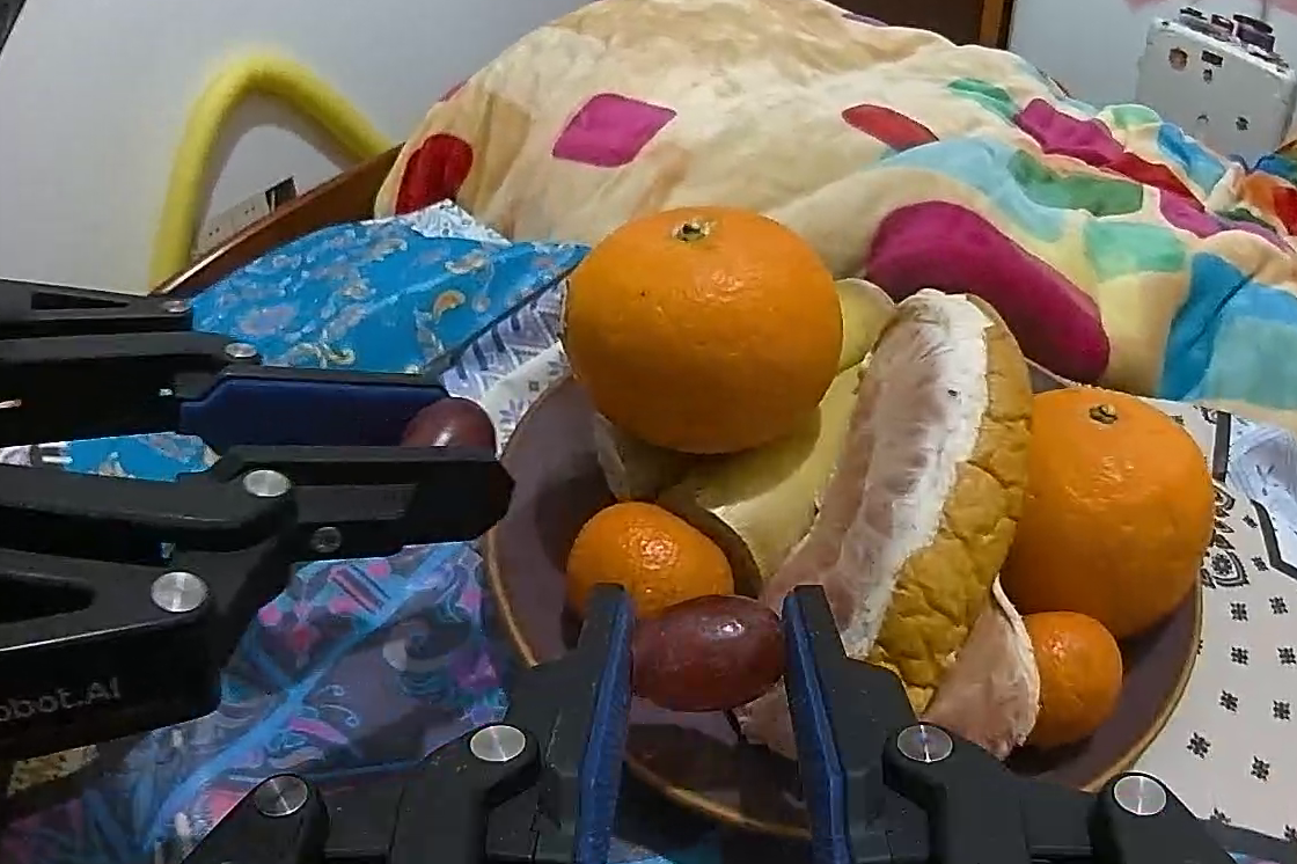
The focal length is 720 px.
**If the robot picked up the big orange at <705, 317> and carried it over to the plate at <693, 758>, would it move up or down in the image?**
down

**In terms of width, is the big orange at <705, 317> larger than 10 centimetres?**
no

